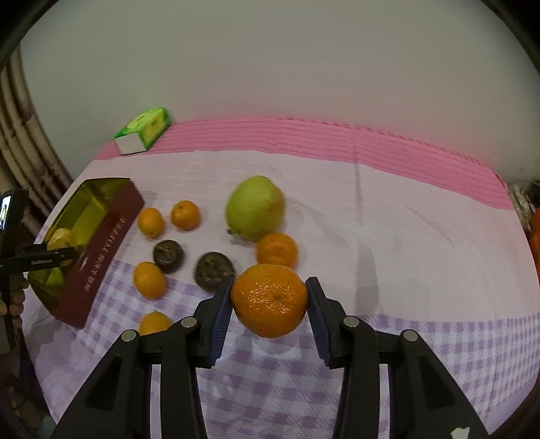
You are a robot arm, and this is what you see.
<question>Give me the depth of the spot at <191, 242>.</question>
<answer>24.1 centimetres or so.</answer>
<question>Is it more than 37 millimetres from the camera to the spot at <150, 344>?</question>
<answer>Yes.</answer>
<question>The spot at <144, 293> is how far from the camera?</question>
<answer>That's 18.4 centimetres.</answer>
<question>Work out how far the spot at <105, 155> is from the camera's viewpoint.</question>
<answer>Depth: 43.6 centimetres.</answer>
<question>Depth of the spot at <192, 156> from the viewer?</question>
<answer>Its depth is about 35.8 centimetres.</answer>
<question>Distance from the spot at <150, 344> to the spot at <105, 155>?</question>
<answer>Best guess: 61.9 centimetres.</answer>
